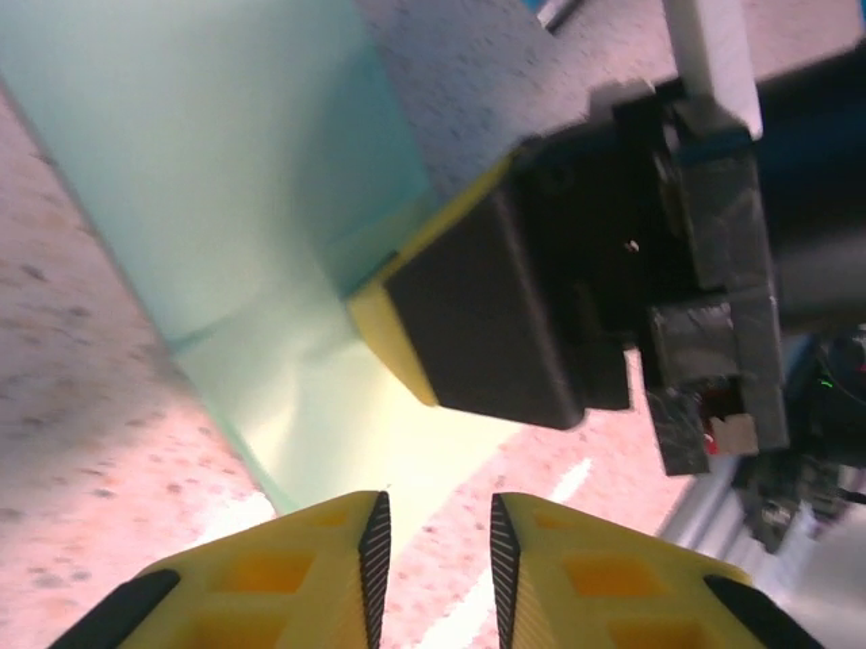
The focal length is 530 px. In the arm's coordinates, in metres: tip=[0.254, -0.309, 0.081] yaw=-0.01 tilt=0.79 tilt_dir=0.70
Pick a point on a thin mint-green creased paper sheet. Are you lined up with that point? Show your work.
Thin mint-green creased paper sheet: at (226, 135)
Going straight down, the gripper lands at: (289, 444)
Error right in the image ≈ -0.019 m
Error up in the image ≈ 0.084 m
Image right, in the arm's axes = (cos(yaw), sin(yaw)) = (cos(-0.01), sin(-0.01)) = (1.000, -0.010)
Image up, in the arm's axes = (-sin(yaw), cos(yaw)) = (0.010, 1.000)
Move = error right · image right + error up · image up = -0.019 · (1.000, -0.010) + 0.084 · (0.010, 1.000) = (-0.018, 0.084) m
Goal = tip + move = (0.254, -0.309) + (-0.018, 0.084) = (0.236, -0.225) m
Distance to move = √((-0.018)² + 0.084²) = 0.086 m
Lined up (within 0.02 m)? 0.086 ≥ 0.02, so no
